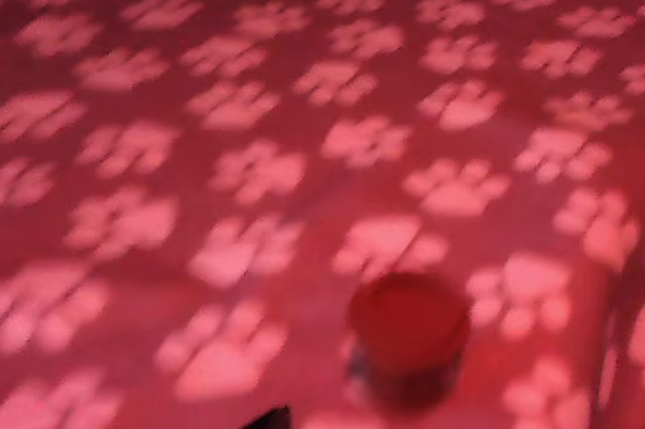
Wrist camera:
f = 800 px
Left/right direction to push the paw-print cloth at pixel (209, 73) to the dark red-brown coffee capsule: right.
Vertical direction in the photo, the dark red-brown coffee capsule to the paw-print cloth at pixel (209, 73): up.
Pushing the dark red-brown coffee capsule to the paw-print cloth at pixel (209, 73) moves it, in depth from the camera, farther
